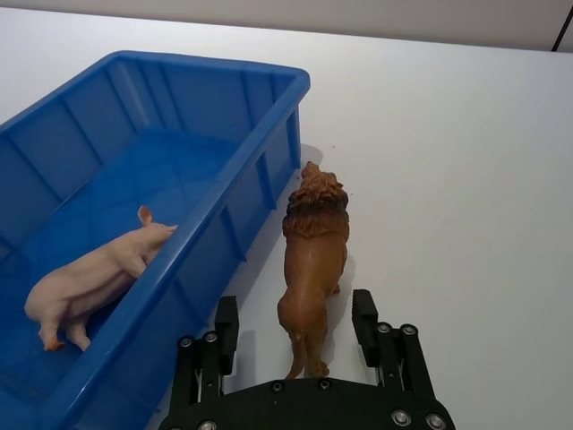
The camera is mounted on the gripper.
[request] Of the pig at (94, 273) and the box at (225, 63), which lies nearer to the camera?
[reply] the pig
[request] Could you tell me how far apart the box at (225, 63) and the pig at (94, 273) really are?
[reply] about 17.3cm
[request] Which one is closer to the lens, the lion at (313, 260) or the surface at (562, 224), in this image?
[reply] the lion at (313, 260)
[request] Roughly how much farther back than the surface at (193, 402) is the surface at (560, 43)?
[reply] about 24.0cm
[request] please estimate depth for the surface at (403, 166)
[reply] about 27.7cm
[request] The surface at (39, 365) vs the surface at (354, 311), which is nearer the lens?
[reply] the surface at (354, 311)
[request] Estimate depth: the surface at (175, 312).
[reply] about 16.8cm
